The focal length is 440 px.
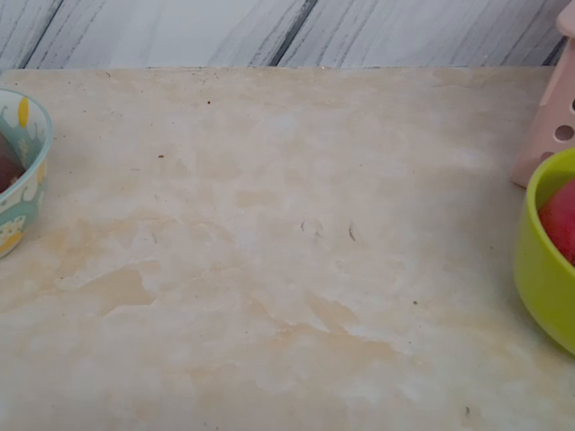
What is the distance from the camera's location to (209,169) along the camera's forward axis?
0.953 ft

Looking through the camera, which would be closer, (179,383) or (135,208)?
(179,383)

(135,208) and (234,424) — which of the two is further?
(135,208)

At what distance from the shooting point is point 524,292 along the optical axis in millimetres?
223

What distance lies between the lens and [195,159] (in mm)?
297

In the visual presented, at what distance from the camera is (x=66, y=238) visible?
0.24 meters

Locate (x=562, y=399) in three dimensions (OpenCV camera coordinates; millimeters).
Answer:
(113, 74, 206)

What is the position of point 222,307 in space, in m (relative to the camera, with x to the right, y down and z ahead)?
(-0.032, 0.044, 0.218)

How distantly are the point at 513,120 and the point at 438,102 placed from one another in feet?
0.16

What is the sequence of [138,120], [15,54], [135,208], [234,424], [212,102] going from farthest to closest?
[15,54] > [212,102] > [138,120] > [135,208] > [234,424]

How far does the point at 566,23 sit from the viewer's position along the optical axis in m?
0.26

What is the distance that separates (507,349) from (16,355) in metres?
0.23

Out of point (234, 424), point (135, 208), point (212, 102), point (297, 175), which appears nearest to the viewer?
point (234, 424)

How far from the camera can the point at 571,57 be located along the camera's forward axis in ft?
0.84

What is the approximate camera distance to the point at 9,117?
0.787 feet

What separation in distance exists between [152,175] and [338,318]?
145mm

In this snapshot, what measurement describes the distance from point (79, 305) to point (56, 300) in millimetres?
13

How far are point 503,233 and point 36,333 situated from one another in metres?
0.25

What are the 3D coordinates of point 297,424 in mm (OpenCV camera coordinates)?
(4, 82, 181)

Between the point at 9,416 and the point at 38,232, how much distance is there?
107mm

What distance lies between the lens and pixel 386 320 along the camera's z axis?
0.22m

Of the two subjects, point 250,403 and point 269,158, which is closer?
point 250,403

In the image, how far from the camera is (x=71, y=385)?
0.584ft
